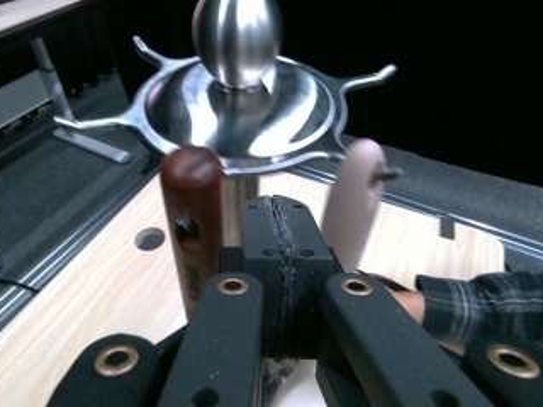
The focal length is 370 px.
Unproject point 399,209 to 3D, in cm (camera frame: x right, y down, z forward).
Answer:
(22.1, 1.0, 66.2)

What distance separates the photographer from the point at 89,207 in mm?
1544

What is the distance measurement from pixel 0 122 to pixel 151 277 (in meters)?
1.502

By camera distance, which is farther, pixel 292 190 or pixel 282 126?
pixel 292 190

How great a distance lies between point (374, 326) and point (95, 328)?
20.19 inches

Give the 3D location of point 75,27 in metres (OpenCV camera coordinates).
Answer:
(-1.171, -1.051, 2.096)

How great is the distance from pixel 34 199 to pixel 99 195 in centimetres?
28.9

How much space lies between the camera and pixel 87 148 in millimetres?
1809

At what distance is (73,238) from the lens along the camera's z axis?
141.6cm

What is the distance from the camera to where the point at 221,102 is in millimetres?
156

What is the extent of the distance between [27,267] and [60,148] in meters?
0.764

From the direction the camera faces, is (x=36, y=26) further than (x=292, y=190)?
Yes

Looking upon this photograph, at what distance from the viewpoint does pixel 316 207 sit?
0.658 metres

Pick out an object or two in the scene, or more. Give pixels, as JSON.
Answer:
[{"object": "dark wooden handle", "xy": [192, 212]}]

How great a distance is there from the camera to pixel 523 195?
1.628 m

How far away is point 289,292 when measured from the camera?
81 mm

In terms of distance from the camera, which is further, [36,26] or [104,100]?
[104,100]

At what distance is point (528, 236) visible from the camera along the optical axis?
4.839ft
